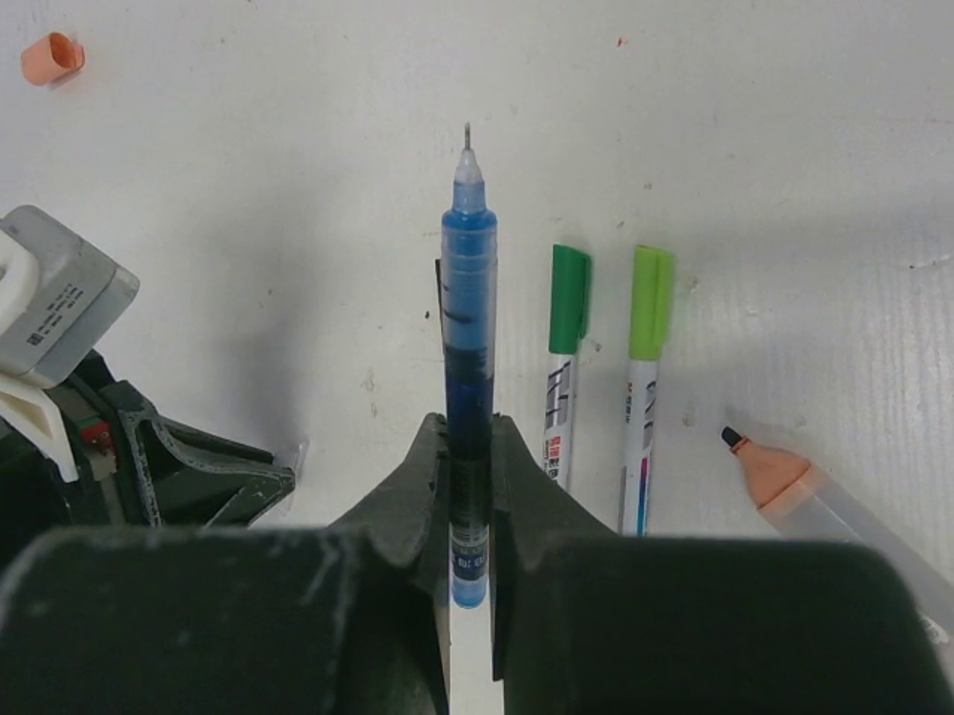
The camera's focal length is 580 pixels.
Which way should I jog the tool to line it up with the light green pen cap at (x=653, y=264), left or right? right
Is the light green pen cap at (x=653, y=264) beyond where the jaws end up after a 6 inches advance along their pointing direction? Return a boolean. false
